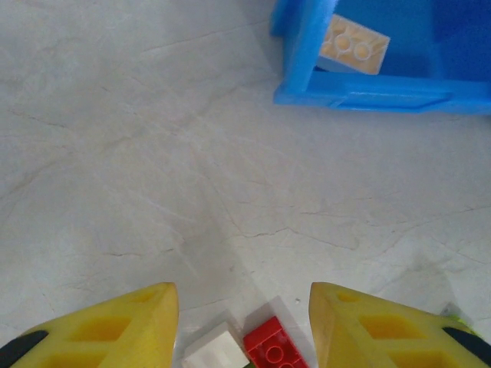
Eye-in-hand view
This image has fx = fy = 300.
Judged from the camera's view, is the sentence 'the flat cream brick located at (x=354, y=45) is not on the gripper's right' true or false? false
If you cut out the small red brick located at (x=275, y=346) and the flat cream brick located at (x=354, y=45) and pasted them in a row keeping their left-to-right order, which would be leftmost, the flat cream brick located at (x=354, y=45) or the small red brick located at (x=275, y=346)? the small red brick
